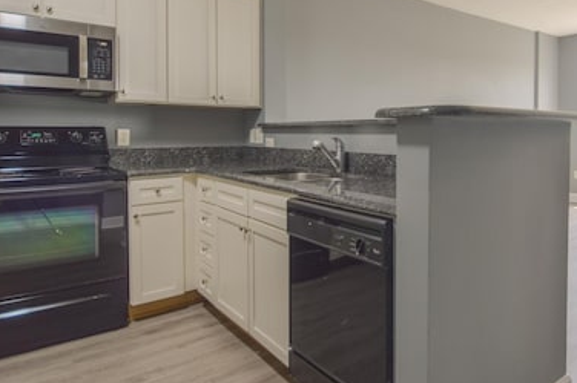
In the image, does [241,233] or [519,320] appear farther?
[241,233]

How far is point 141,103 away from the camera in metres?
3.15

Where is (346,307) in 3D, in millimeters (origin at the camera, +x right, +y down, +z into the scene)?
(217, 405, 1599)

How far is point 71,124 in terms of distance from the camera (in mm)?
3124

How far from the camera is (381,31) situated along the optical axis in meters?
4.62

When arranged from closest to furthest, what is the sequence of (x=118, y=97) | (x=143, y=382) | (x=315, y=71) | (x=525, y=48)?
(x=143, y=382)
(x=118, y=97)
(x=315, y=71)
(x=525, y=48)

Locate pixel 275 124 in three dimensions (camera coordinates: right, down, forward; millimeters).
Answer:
(-76, -494, 3179)

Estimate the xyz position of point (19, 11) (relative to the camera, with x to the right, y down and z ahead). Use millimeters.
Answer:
(-1512, -1053, 2697)

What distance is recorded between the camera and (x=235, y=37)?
3291 mm

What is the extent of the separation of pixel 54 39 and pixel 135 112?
723mm

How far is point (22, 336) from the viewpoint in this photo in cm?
264

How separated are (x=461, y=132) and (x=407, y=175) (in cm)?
22

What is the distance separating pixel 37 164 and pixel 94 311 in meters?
0.94

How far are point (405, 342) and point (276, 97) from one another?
8.35 ft

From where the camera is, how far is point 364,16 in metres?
4.48

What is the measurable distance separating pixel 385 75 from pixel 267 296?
10.9 feet

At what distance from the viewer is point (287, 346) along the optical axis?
2034mm

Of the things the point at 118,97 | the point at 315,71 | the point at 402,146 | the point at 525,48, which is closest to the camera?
the point at 402,146

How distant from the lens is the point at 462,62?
5.38m

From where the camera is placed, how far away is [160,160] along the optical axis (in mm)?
3419

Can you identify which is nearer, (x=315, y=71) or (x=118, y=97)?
(x=118, y=97)

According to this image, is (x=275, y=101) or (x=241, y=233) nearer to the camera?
(x=241, y=233)

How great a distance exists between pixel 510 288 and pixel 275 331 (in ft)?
3.57
